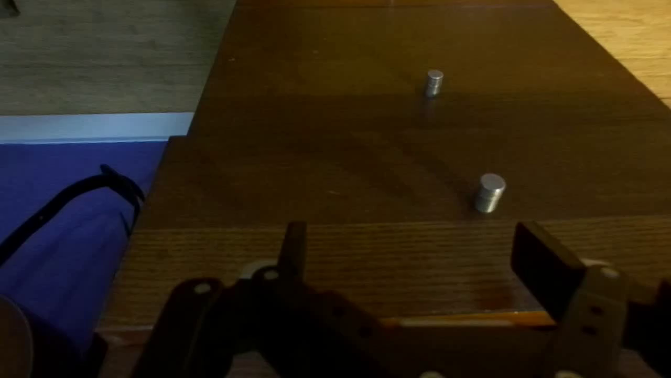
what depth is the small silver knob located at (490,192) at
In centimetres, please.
18.7 centimetres
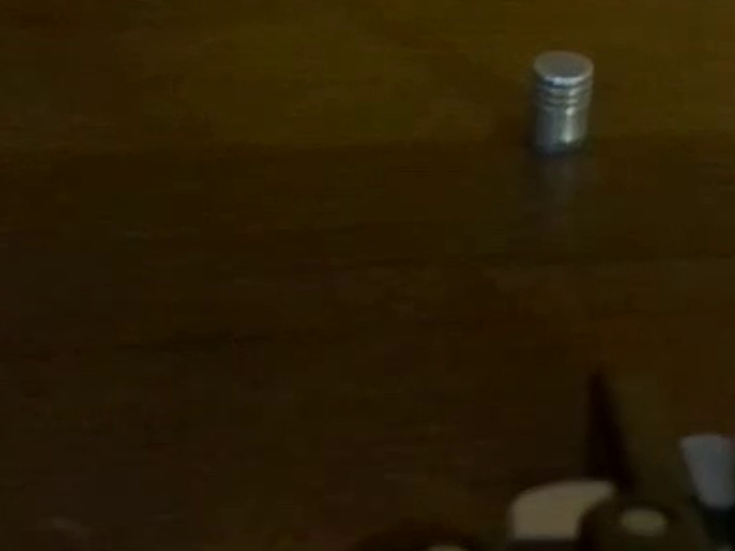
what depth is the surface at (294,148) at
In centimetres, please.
26.9 centimetres
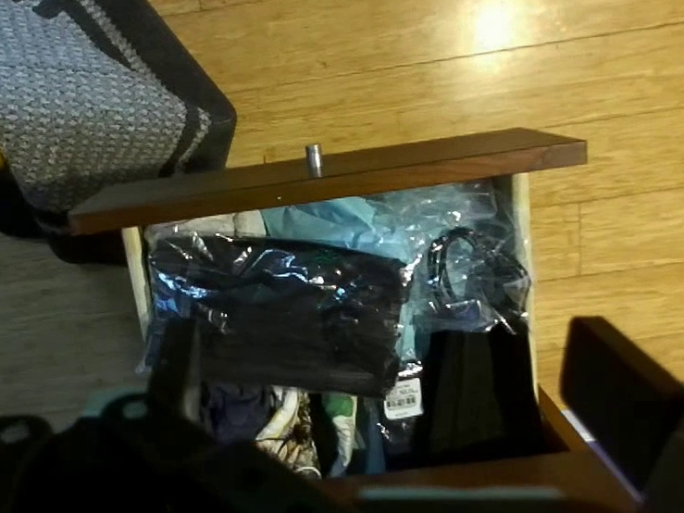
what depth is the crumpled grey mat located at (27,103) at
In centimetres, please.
94.6 centimetres
